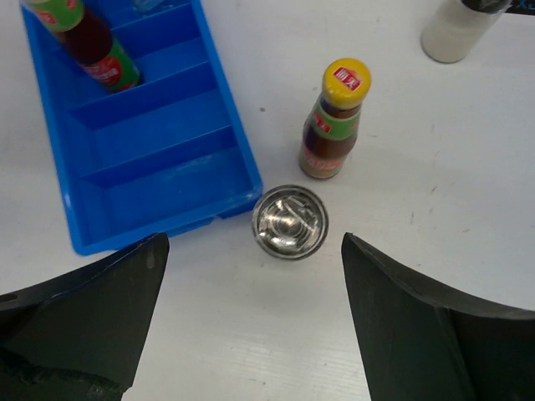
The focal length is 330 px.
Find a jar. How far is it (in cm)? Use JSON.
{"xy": [290, 221], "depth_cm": 26.6}
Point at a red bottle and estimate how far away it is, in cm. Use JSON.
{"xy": [334, 121], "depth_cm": 25.7}
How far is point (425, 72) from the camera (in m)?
0.421
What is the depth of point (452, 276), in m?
0.377
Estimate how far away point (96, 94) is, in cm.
43.5
